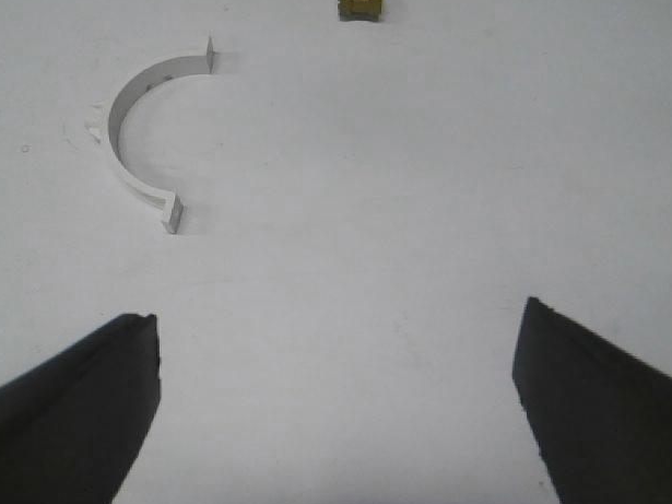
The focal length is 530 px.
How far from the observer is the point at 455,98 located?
1.320 feet

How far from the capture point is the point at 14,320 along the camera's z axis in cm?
32.9

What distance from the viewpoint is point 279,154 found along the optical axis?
14.87 inches

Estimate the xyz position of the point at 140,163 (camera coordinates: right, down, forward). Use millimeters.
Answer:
(-135, -61, 370)

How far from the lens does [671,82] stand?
415 millimetres

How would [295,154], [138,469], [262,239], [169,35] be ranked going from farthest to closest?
[169,35], [295,154], [262,239], [138,469]

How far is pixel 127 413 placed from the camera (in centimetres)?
9.3

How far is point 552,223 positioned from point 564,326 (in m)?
0.297

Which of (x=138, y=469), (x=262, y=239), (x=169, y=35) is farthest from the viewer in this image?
(x=169, y=35)

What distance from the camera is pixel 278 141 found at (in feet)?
1.252

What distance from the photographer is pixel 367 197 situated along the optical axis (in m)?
0.370

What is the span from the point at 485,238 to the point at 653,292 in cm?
11.2

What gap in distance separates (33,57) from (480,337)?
376mm

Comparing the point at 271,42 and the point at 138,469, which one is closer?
the point at 138,469

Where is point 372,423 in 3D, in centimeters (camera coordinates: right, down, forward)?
(2.1, 10.0, 31.9)

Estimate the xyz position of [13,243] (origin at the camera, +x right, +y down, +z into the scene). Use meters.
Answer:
(-0.205, -0.006, 0.346)

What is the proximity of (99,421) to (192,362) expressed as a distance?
25.0 centimetres

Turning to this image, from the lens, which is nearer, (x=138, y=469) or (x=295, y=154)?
(x=138, y=469)

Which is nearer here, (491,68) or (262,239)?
(262,239)

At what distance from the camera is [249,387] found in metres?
0.323

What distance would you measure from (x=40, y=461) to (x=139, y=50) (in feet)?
1.295

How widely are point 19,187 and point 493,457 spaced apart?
13.55 inches

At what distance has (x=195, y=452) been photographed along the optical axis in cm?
31.0
